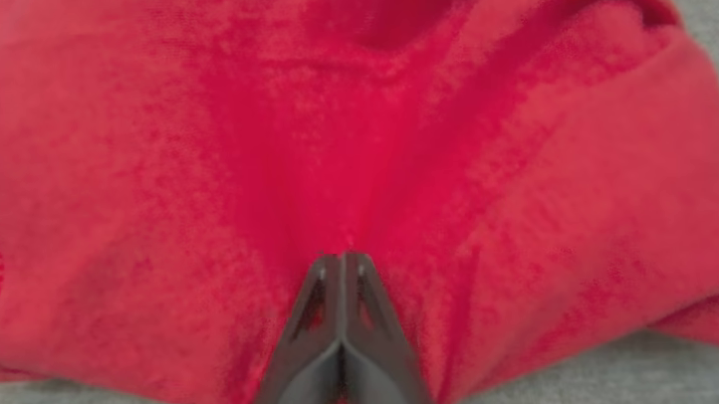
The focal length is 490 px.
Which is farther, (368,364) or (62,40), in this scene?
(62,40)

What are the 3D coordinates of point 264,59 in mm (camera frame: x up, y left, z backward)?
(31, 21, -107)

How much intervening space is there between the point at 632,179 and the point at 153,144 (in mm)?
85

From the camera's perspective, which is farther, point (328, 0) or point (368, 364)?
point (328, 0)

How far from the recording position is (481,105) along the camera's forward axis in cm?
9.8

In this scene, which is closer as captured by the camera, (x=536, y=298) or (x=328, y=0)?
(x=536, y=298)

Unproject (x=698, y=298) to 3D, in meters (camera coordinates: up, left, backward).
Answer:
(-0.015, -0.053, -0.079)

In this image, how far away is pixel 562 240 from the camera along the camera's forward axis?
8.2cm

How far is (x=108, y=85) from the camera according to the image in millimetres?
92

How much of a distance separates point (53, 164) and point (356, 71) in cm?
6.5

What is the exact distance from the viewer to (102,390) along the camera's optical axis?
99 millimetres

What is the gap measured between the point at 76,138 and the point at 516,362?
8.9cm

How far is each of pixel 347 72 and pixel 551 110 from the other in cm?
4.4

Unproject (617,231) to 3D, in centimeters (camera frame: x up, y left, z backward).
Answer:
(-0.5, -4.1, -8.1)

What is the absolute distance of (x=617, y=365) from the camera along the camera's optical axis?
90mm

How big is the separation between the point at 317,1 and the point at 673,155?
2.92 inches

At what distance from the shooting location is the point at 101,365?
85 mm

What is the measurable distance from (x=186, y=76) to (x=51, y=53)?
0.084 feet

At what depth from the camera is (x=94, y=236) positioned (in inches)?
3.37

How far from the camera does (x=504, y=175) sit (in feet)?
0.299

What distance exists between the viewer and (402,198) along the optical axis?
0.333ft
